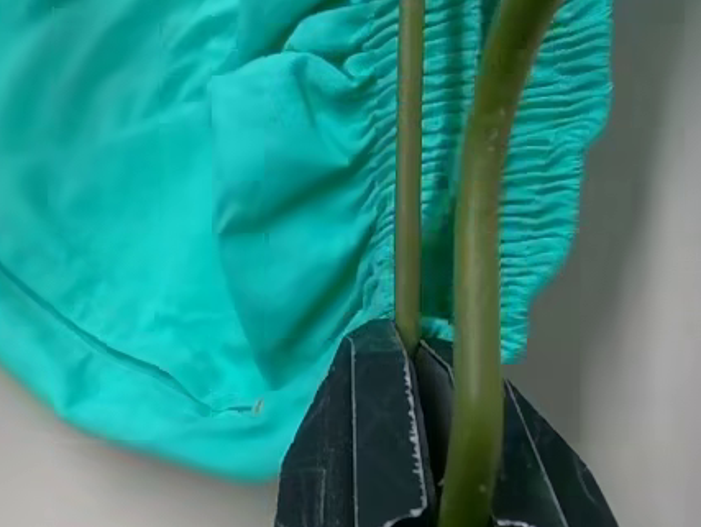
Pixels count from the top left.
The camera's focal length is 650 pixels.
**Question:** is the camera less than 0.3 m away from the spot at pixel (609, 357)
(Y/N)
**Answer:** Y.

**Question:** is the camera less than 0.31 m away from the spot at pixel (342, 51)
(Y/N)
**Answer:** Y.

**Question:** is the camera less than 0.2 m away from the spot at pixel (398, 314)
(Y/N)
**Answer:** Y.

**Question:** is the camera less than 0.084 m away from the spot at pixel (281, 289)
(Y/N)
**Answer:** N.

